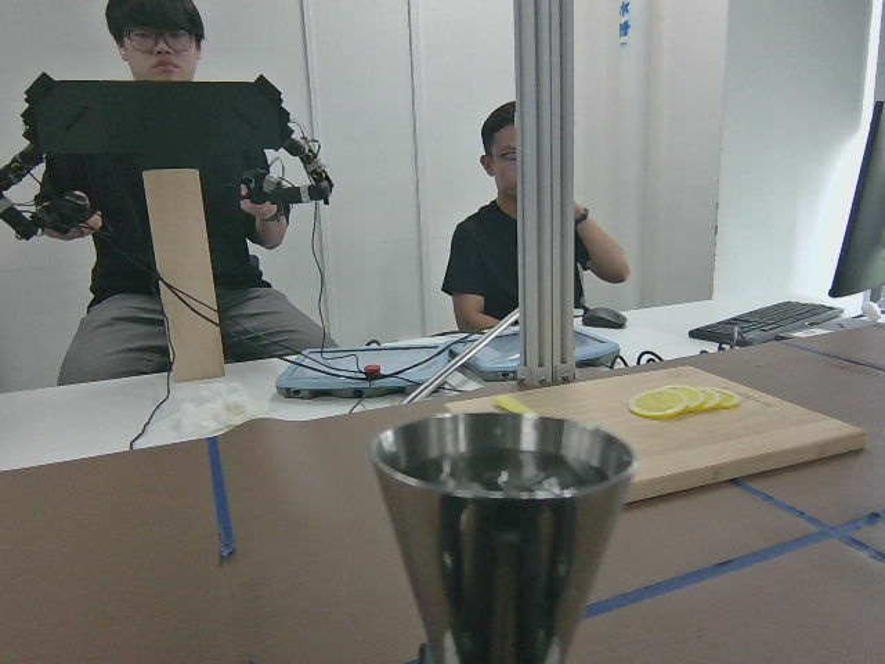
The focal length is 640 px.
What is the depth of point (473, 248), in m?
1.912
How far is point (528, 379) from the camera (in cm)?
77.7
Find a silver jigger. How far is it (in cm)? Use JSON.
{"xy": [502, 501], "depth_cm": 12.5}
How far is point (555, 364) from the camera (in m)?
0.782
